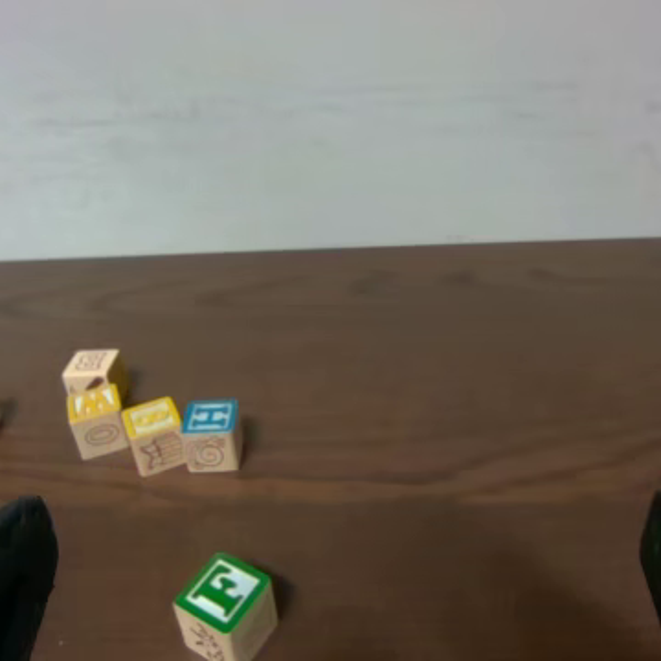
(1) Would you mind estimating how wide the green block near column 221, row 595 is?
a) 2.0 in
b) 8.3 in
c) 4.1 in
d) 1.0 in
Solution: d) 1.0 in
